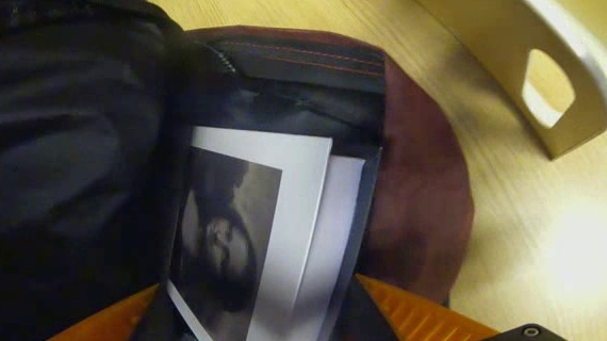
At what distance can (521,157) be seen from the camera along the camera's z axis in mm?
218

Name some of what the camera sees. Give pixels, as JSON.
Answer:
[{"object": "book", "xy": [251, 255]}]

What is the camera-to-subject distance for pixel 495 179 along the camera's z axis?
0.229 metres

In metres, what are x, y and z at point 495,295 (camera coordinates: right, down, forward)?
(0.153, 0.110, 0.218)

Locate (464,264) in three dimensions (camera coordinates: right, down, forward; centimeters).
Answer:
(12.8, 8.4, 23.7)

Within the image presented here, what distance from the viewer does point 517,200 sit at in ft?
0.717

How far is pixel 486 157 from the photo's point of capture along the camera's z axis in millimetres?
234

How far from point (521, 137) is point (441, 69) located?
0.284 ft

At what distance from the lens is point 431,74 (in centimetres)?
24.5

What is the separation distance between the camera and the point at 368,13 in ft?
0.854

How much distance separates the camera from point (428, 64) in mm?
245

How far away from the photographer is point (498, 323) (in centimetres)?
21.2
